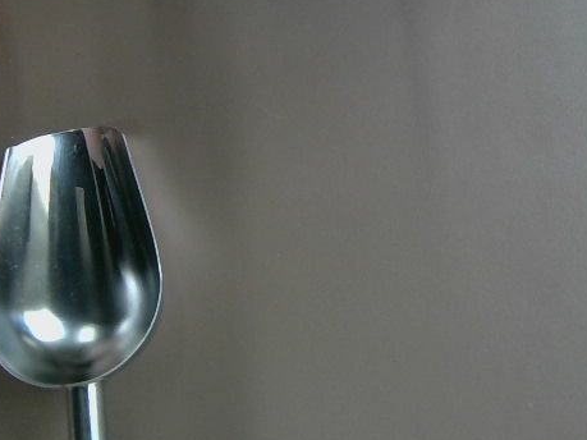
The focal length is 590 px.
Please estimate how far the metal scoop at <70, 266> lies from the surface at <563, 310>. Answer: 288 millimetres
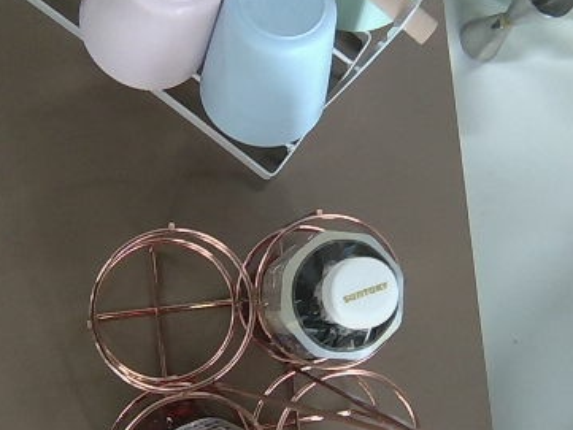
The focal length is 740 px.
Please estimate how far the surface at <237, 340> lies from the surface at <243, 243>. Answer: 68 millimetres
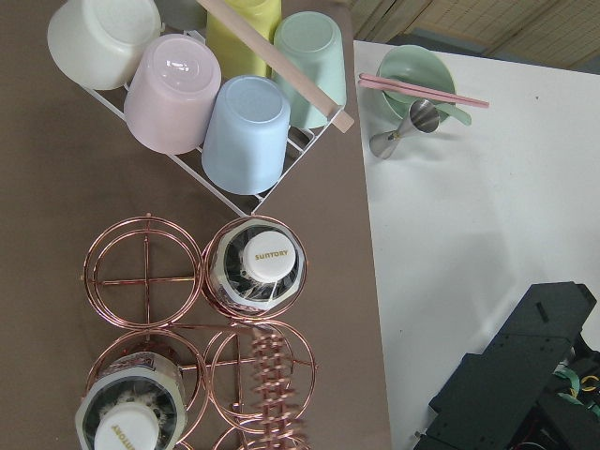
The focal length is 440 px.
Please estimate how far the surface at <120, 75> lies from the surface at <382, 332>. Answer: 463 millimetres
